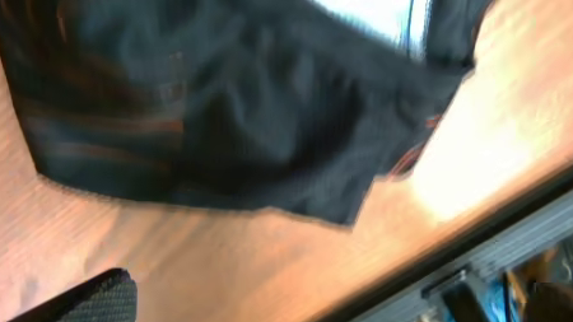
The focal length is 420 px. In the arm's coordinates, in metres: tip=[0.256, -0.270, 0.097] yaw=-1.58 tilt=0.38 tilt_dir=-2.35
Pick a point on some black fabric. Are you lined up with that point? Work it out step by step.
Black fabric: pixel (206, 98)
Spot straight below the gripper: (262, 68)
Offset right in the picture ≈ -0.024 m
Offset up in the picture ≈ -0.010 m
Picture right, in the arm's axes = (cos(yaw), sin(yaw)) = (cos(-1.58), sin(-1.58)) = (-0.009, -1.000)
Picture up, in the arm's axes = (-sin(yaw), cos(yaw)) = (1.000, -0.009)
Move = offset right × picture right + offset up × picture up = -0.024 × (-0.009, -1.000) + (-0.010) × (1.000, -0.009) = (-0.010, 0.024) m
New position = tip + move = (0.256, -0.270) + (-0.010, 0.024) = (0.246, -0.246) m
Length of the move = √((-0.010)² + 0.024²) = 0.026 m
Lined up (within 0.02 m)? 0.026 ≥ 0.02, so no
